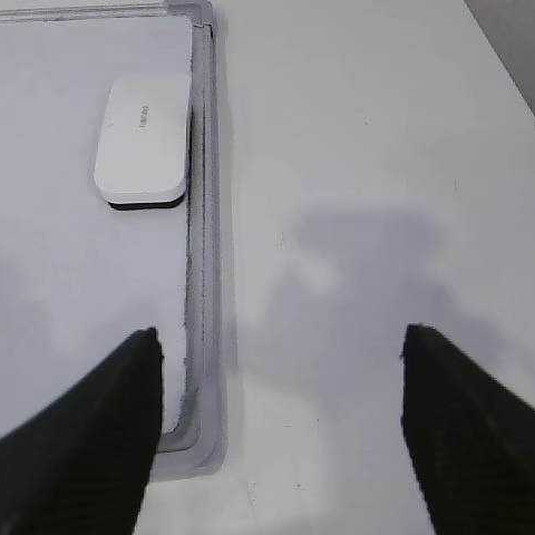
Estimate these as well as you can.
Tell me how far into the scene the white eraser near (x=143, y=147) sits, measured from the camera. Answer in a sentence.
Its depth is about 38.1 centimeters.
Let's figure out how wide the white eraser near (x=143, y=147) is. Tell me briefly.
Around 6.2 centimeters, I'd say.
